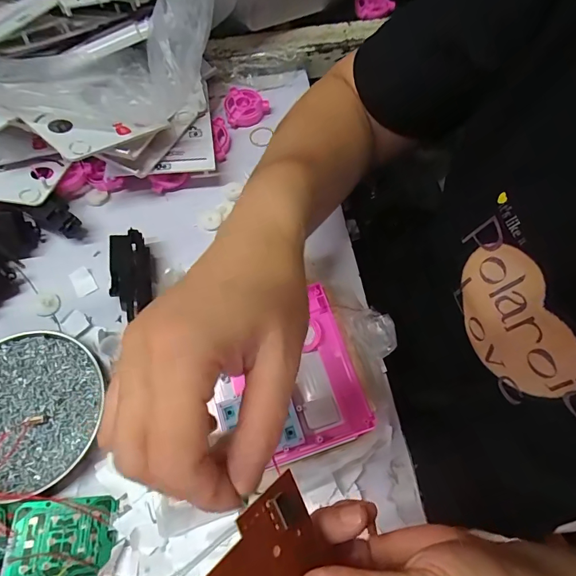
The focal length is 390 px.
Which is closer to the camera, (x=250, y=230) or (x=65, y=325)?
(x=250, y=230)

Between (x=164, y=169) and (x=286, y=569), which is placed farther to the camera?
(x=164, y=169)

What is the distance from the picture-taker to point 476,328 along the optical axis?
0.282 m

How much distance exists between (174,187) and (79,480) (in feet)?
0.993

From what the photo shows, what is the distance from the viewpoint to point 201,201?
0.439 m

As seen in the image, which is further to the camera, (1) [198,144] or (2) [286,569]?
(1) [198,144]

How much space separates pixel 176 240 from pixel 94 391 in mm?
170

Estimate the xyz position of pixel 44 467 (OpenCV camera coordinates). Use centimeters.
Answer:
(-20.3, 15.0, 32.9)

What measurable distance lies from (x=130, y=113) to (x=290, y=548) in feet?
1.260

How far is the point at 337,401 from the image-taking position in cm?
33.1

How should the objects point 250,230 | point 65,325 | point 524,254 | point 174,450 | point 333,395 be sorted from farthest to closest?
point 65,325, point 333,395, point 524,254, point 250,230, point 174,450

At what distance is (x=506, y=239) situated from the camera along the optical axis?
0.804 ft

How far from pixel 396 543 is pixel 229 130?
446 millimetres

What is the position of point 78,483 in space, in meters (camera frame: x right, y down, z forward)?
(-0.177, 0.165, 0.333)

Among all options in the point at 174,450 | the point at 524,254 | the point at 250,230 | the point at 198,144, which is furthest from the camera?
the point at 198,144

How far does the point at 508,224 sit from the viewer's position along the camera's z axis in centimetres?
24.0

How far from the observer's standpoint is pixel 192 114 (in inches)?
17.23

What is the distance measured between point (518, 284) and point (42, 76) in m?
0.456

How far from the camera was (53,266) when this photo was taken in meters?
0.413

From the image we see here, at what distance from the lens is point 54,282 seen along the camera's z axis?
0.404 m

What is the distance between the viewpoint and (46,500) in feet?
1.032

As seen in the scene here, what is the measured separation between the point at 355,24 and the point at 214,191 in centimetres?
31.4

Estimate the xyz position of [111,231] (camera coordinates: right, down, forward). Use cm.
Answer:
(-19.4, -6.3, 42.9)
